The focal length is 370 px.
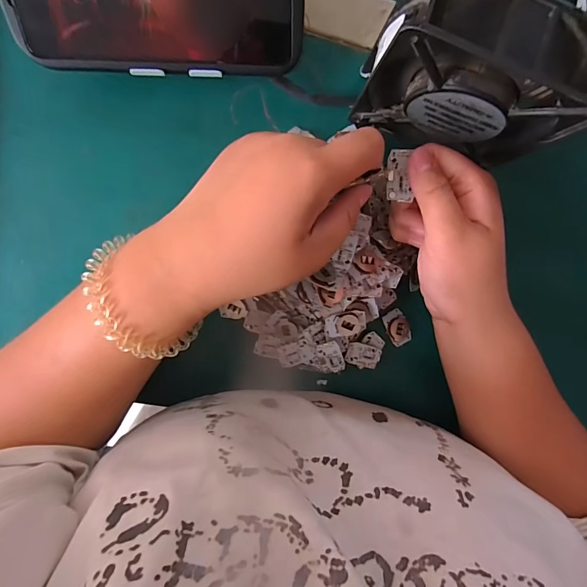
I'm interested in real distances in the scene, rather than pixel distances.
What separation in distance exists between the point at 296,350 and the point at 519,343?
0.156 meters

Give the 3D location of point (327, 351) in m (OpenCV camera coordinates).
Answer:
(0.027, 0.045, 0.277)

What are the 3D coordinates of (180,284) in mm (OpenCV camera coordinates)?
(-54, -4, 182)

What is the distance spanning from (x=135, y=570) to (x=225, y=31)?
0.293 metres

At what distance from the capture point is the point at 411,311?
0.299m

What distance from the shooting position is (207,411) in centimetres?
23.2

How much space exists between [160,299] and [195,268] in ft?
0.078

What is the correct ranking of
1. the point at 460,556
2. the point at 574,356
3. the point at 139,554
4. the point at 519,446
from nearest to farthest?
the point at 139,554 → the point at 460,556 → the point at 519,446 → the point at 574,356

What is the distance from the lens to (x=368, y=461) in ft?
0.716

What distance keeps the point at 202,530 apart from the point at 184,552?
0.035 ft

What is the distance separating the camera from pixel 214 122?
0.913ft

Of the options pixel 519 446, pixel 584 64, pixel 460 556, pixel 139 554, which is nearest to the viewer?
pixel 139 554

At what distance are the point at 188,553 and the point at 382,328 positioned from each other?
205 millimetres

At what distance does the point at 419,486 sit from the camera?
0.656 feet

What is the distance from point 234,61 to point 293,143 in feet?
0.389

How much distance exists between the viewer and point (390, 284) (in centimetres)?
27.4

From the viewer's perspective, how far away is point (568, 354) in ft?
1.293

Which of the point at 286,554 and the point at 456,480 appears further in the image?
the point at 456,480

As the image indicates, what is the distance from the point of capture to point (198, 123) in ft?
0.910

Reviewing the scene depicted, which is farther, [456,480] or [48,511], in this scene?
[456,480]

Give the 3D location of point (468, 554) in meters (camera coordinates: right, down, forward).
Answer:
(0.084, 0.125, 0.167)

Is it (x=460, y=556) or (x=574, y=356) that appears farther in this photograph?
(x=574, y=356)

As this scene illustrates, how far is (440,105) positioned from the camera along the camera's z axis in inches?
8.78
